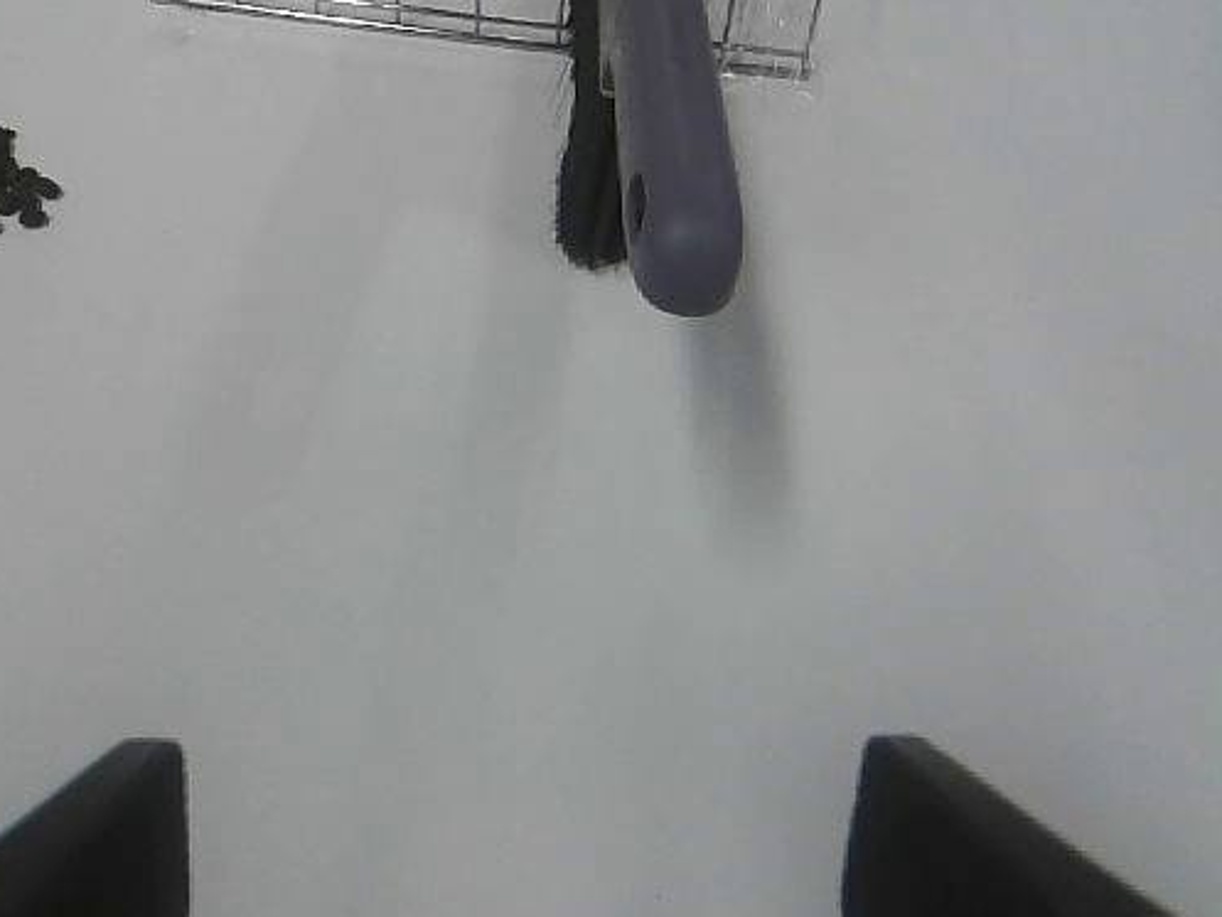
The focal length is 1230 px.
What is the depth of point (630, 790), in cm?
36.3
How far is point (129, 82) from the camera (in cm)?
52.8
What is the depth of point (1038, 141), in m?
0.53
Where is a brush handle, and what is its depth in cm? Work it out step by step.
Position in the image: (677, 161)
Edges: (621, 140), (726, 127)
Size in pixels = sqrt((726 - 621)**2 + (140 - 127)**2) = 106 px
Real size ~ 2.8 cm
Distance from the camera = focal length * real size / size in pixels = 1230 * 2.8 / 106 = 32.5 cm
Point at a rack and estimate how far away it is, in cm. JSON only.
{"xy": [470, 1], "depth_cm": 57.2}
